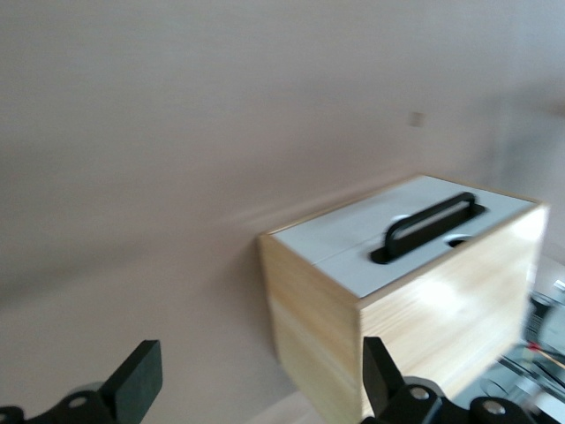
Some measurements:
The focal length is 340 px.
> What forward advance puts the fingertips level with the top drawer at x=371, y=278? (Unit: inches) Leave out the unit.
7.3
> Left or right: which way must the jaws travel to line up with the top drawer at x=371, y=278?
right
